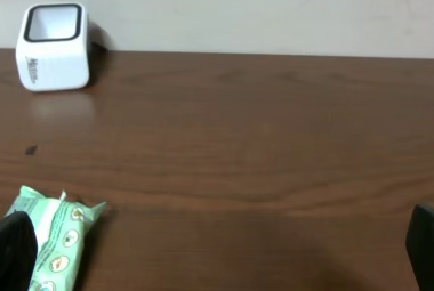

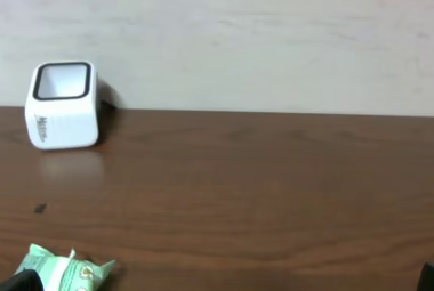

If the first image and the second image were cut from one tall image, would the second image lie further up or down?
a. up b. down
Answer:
a
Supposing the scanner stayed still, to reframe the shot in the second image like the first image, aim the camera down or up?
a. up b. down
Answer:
b
